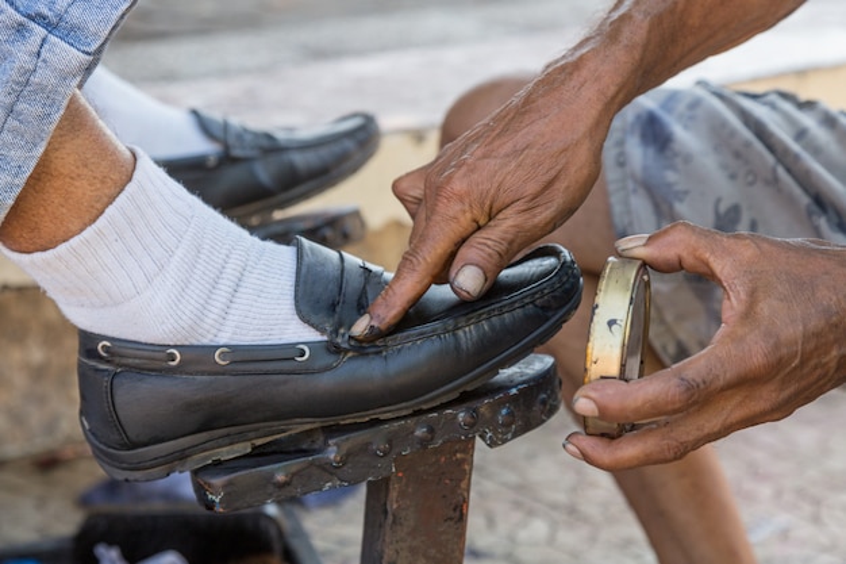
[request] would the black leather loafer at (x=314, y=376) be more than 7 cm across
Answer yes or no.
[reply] yes
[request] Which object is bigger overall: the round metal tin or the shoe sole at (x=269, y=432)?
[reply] the shoe sole
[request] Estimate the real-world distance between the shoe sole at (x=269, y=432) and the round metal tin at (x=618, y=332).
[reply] 22 cm
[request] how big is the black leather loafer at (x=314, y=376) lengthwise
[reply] 28 cm
